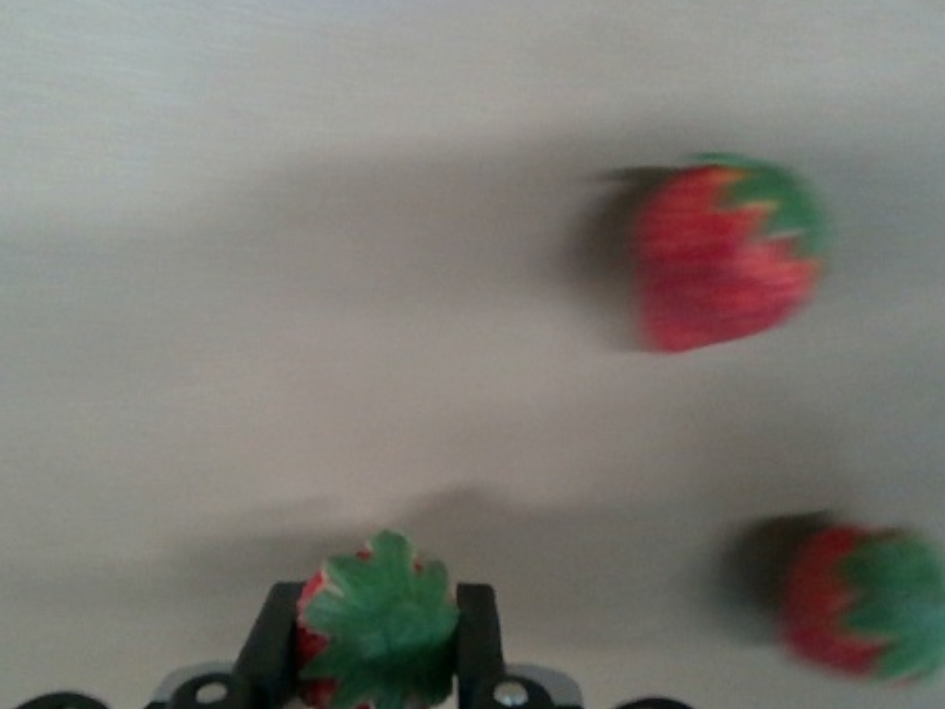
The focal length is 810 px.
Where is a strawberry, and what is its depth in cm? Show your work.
Pixel: (376, 616)
Opposite edges: (297, 627), (451, 639)
Size in pixels = √((451 - 297)² + (639 - 627)²) = 154 px
Physical size ≈ 2.6 cm
Depth = focal length · physical size / size in pixels = 810 · 2.6 / 154 = 13.7 cm
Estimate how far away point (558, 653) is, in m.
0.185
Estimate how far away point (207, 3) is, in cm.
14.8
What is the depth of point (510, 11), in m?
0.149
